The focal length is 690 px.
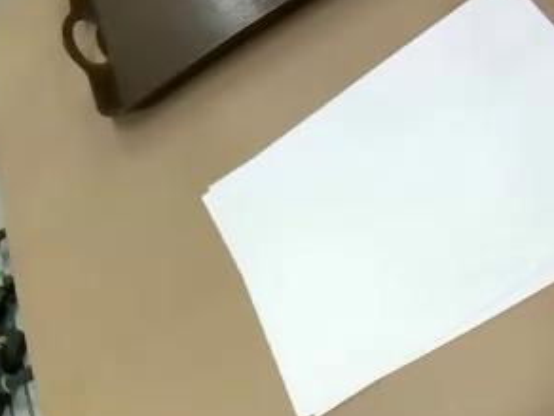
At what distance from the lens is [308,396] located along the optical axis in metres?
0.43

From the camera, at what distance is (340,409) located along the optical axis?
42.0cm

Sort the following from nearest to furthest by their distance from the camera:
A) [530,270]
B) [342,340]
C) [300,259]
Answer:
[530,270], [342,340], [300,259]

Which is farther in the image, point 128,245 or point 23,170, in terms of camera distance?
point 23,170

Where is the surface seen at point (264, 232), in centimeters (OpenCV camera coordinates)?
(-0.9, 1.8, 50.4)

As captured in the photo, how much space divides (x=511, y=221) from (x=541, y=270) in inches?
1.58

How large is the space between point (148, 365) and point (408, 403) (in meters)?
0.20

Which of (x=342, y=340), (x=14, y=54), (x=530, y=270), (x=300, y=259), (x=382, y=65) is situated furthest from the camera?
(x=14, y=54)

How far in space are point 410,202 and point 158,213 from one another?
0.21m

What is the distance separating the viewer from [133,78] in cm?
64.5

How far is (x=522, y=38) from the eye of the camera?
48.2 cm

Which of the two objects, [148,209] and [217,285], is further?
[148,209]

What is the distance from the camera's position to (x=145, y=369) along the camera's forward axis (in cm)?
49.9

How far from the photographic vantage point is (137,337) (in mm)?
515

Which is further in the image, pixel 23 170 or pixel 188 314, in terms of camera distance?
pixel 23 170

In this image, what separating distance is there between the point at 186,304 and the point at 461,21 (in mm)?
305

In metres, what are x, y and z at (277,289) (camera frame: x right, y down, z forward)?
(0.001, 0.057, 0.479)

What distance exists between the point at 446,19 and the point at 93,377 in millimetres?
397

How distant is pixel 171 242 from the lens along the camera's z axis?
0.54 meters

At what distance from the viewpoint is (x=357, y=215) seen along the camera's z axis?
47.6 centimetres

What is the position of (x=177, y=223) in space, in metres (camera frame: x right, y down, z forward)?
(-0.080, 0.012, 0.548)

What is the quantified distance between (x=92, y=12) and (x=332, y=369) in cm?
50.3

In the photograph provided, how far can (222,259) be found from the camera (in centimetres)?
51.2
